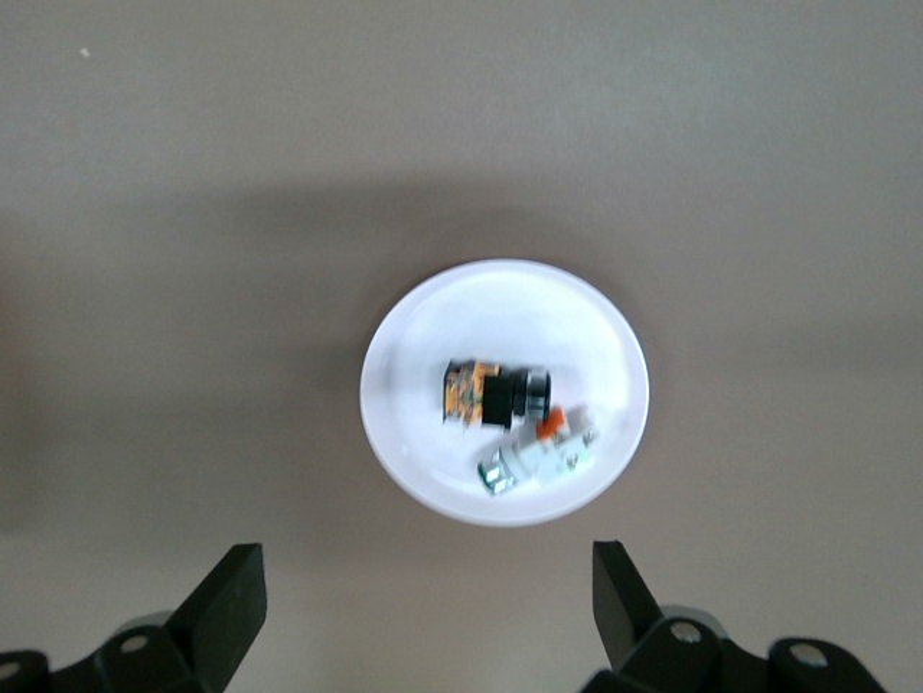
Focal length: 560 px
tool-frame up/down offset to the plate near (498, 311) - 6.1 cm up
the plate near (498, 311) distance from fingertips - 20.7 cm
